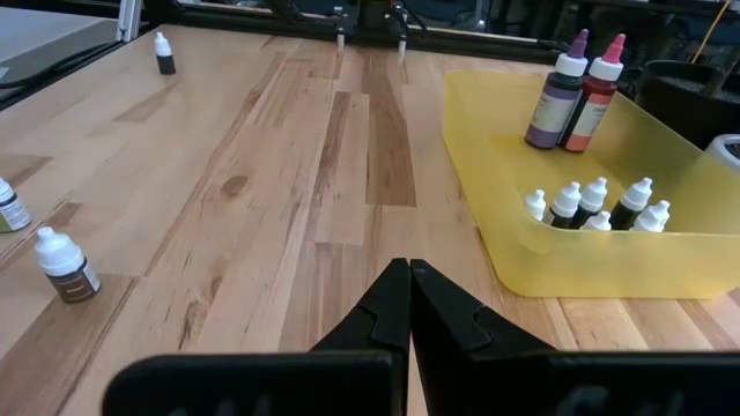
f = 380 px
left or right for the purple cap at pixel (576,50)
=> Right
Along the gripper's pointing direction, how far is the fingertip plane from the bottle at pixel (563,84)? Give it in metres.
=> About 0.297 metres
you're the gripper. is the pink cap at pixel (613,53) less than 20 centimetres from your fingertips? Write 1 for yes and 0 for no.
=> 0
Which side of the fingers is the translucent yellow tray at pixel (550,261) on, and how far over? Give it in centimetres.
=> 9.8 centimetres to the right
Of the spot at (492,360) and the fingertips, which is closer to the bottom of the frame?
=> The spot at (492,360)
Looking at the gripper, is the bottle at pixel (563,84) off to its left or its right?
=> Right
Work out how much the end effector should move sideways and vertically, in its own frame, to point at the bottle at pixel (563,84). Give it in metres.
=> 0.180 metres to the right, then 0.042 metres up
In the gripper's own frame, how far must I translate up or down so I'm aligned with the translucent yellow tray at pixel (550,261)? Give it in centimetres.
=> 5.4 centimetres down
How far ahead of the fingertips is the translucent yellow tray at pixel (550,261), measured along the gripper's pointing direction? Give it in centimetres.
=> About 10.6 centimetres
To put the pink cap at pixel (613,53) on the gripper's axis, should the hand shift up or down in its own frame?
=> Up
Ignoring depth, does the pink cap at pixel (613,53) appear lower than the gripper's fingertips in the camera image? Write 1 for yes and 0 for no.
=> 0
